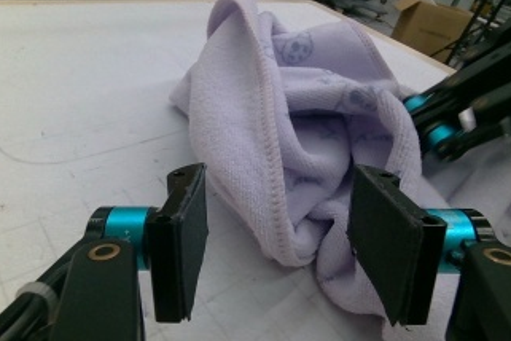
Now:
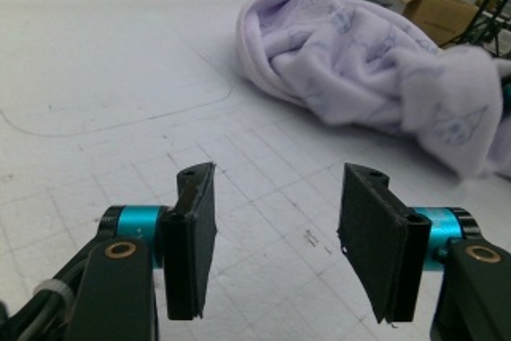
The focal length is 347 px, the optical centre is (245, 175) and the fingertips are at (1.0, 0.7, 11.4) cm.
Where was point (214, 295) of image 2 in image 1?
[204, 323]
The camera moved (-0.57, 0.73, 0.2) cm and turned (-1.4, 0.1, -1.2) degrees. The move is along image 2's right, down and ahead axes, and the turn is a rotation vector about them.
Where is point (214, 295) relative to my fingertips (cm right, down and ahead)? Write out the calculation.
Same point in image 1: (204, 323)
Lens distortion: small
With the camera's turn undone = (204, 323) rotated by (1.4, -0.1, 1.2) degrees = (201, 312)
Disparity in y = 312 - 295 = 17 px
Pixels from centre = 312 - 175 = 137 px
Depth = (focal length · move down - pixels from centre · move ahead) / disparity = (347 · 0.73 - 137 · 0.2) / 17 = (253.31 - 27.4) / 17 = 225.91 / 17 = 13.3 cm
Right of the camera = (x - centre x) · depth / focal length = (214 - 245) · 13.3 / 347 = -1.2 cm
Down from the camera = (y - centre y) · depth / focal length = (295 - 175) · 13.3 / 347 = 4.6 cm
From the fingertips = (right, down, depth) - fingertips = (-1.2, 4.6, 13.3) - (1.0, 0.7, 11.4) = (-2.2, 3.9, 1.9) cm
Between the fingers? no
